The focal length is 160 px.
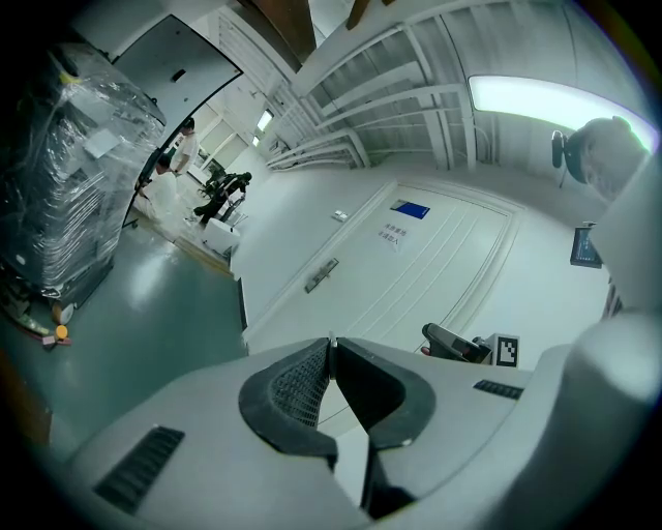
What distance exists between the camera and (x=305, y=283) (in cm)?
124.9

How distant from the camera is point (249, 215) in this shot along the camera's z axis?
365.7 centimetres

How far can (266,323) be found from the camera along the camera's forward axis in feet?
4.13

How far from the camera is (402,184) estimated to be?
123.0 centimetres

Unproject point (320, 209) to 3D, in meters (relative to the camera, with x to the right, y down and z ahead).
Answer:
(-0.125, -0.609, 1.747)

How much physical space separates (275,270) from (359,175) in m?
1.45

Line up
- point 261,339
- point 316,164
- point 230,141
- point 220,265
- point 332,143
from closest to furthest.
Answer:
point 261,339
point 332,143
point 220,265
point 316,164
point 230,141

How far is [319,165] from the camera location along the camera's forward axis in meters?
2.79

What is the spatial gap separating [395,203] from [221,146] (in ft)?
17.68

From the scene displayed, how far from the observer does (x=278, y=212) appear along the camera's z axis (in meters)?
2.49

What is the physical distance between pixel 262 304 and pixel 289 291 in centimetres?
38.2

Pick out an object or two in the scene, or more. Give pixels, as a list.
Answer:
- key (332, 341)

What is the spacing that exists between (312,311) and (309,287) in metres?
0.20

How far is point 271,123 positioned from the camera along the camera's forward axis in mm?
2731

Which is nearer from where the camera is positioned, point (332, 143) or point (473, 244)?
point (473, 244)

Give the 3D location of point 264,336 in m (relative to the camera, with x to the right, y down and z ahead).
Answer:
(-0.562, 0.627, 1.193)

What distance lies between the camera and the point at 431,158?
1192 mm

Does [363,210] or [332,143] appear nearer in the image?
[363,210]
